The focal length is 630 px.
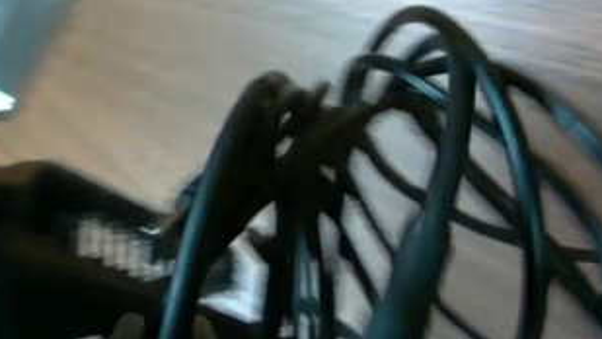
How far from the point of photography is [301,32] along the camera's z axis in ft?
1.09

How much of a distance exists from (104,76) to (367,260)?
0.24 meters

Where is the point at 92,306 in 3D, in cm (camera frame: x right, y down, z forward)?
(-4.1, 2.7, 12.1)

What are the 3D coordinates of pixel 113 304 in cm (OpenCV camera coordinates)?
(-3.7, 2.7, 12.2)

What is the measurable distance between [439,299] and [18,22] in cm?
22.0

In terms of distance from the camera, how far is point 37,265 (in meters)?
0.12

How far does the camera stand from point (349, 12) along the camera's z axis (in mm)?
314

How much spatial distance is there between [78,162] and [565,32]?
34.5 centimetres

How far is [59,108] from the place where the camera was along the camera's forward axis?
484 millimetres

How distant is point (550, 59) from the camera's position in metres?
0.26

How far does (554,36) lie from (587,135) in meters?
0.04

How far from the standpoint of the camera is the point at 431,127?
284 millimetres

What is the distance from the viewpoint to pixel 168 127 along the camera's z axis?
15.81 inches

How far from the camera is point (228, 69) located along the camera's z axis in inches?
14.35

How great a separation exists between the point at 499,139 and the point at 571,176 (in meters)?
0.03

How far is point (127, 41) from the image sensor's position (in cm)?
42.3

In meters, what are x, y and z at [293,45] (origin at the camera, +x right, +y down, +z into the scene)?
(-0.005, -0.065, 0.335)

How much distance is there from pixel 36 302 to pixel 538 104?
0.685 feet
